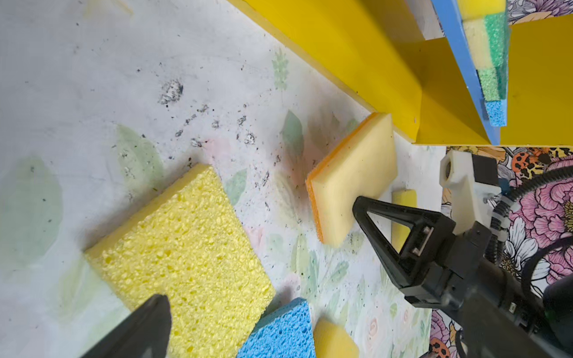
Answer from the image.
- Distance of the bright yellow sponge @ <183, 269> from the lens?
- Looks like 19.6 cm.
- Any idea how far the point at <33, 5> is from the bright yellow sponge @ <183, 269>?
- Close to 14.6 cm.
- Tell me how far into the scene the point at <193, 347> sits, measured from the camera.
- About 20.8 cm from the camera.
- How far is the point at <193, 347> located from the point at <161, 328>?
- roughly 12.6 cm
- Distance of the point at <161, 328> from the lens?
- About 9.8 cm from the camera.
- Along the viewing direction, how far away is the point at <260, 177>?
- 25.7 cm.
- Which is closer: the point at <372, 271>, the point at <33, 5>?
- The point at <33, 5> is nearer.
